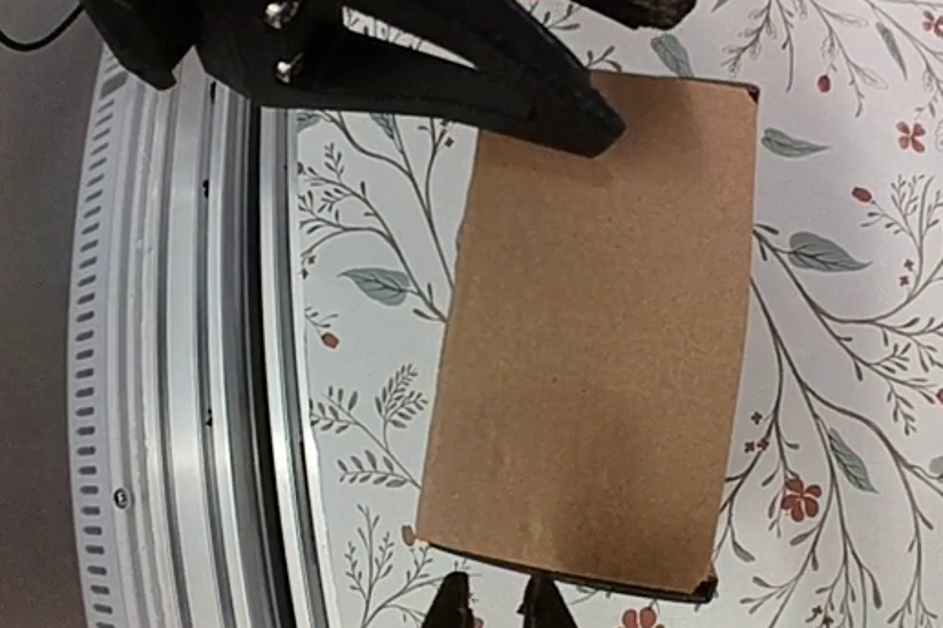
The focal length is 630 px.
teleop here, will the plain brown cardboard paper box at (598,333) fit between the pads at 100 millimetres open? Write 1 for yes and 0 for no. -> 1
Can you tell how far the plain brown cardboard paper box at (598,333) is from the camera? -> 12 centimetres from the camera.
